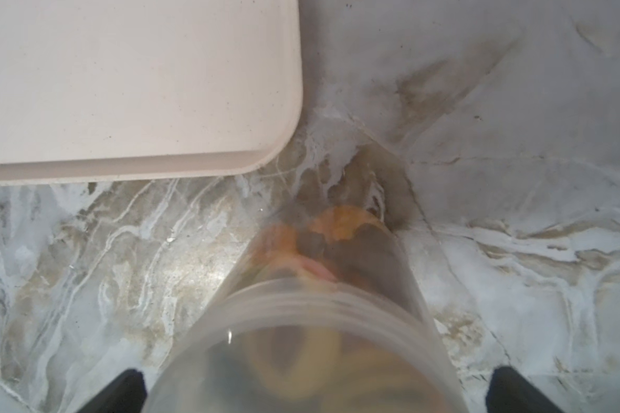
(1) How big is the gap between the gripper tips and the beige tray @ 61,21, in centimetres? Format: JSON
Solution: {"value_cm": 18.9}
